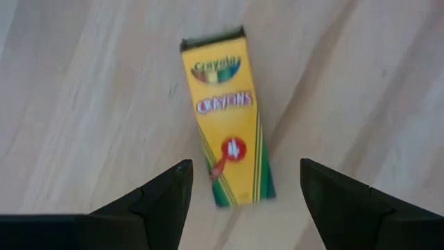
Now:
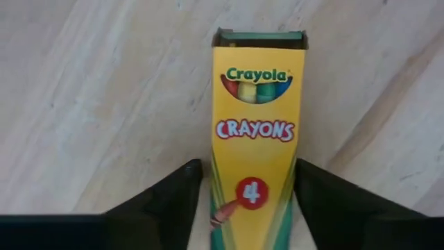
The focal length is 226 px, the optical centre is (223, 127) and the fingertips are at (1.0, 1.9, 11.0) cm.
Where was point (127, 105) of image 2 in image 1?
[126, 103]
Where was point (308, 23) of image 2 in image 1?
[243, 19]
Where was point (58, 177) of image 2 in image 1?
[85, 160]
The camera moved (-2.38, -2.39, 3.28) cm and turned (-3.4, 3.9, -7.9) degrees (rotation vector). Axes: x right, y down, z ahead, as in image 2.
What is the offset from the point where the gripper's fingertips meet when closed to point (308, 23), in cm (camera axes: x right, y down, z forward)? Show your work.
In image 1: (243, 19)
Lens distortion: small
Corrected for the turn = (243, 19) rotated by (3.4, -3.9, 7.9) degrees = (244, 6)
Shift in x = 244 - 308 = -64 px
Pixels from centre = 244 - 223 = 21 px
Depth = (focal length × move right - pixels from centre × move ahead) / shift = (226 × (-2.38) - 21 × 3.28) / (-64) = (-537.88 - 68.88) / (-64) = -606.76 / (-64) = 9.5 cm
Right of the camera = (x - centre x) × depth / focal length = (308 - 223) × 9.5 / 226 = 3.6 cm
Down from the camera = (y - centre y) × depth / focal length = (23 - 127) × 9.5 / 226 = -4.4 cm
From the fingertips = (right, down, depth) - fingertips = (3.6, -4.4, 9.5) - (1.0, 1.9, 11.0) = (2.6, -6.3, -1.5) cm
If I closed now, would that point be between the fingertips? no
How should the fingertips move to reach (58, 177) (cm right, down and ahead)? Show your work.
In image 1: (85, 160)
Lens distortion: small
Corrected for the turn = (85, 160) rotated by (3.4, -3.9, 7.9) degrees = (61, 127)
Shift in y = 127 - 177 = -50 px
Pixels from centre = 127 - 127 = 0 px
Depth = (focal length × move down - pixels from centre × move ahead) / shift = (226 × (-2.39) - 0 × 3.28) / (-50) = (-540.14 - 0) / (-50) = -540.14 / (-50) = 10.8 cm
Right of the camera = (x - centre x) × depth / focal length = (58 - 223) × 10.8 / 226 = -7.9 cm
Down from the camera = (y - centre y) × depth / focal length = (177 - 127) × 10.8 / 226 = 2.4 cm
From the fingertips = (right, down, depth) - fingertips = (-7.9, 2.4, 10.8) - (1.0, 1.9, 11.0) = (-8.9, 0.5, -0.2) cm
If I closed now, would that point be between the fingertips? no
